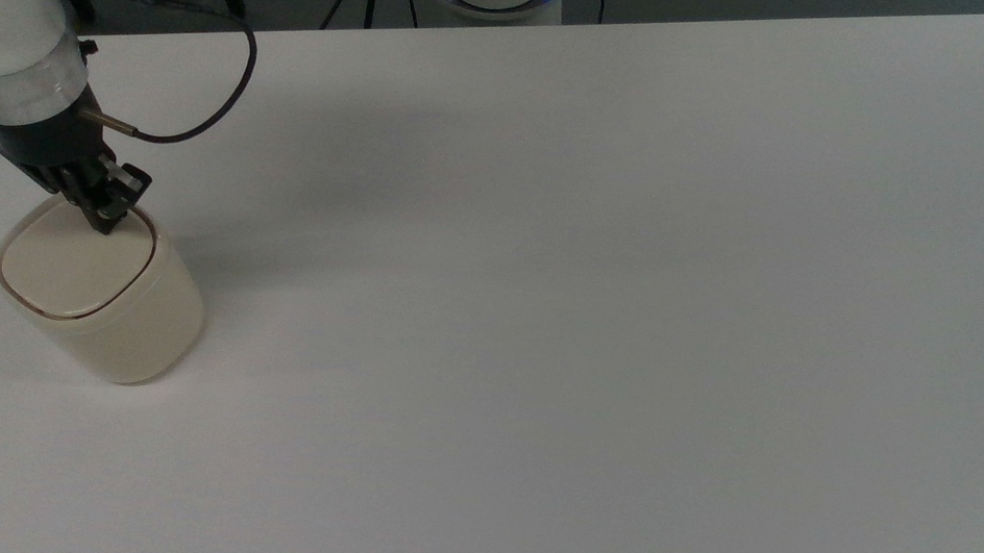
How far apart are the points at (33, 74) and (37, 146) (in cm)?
7.3
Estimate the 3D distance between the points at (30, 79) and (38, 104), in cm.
2.2
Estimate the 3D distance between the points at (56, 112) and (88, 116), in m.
0.02
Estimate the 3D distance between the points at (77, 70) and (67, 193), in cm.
15.5
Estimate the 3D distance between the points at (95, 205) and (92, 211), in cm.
1.9
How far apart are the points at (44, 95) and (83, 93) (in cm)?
4.6
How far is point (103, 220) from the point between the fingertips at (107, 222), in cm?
2.1
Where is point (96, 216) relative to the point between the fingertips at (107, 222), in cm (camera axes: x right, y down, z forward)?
0.6, 0.0, -3.1
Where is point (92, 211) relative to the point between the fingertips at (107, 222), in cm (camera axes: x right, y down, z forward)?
0.5, -0.3, -3.6
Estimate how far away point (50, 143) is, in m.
0.66
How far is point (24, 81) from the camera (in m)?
0.60
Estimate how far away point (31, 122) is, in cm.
64.0
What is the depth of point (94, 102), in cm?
67.3
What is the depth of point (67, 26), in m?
0.61
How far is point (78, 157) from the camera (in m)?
0.68
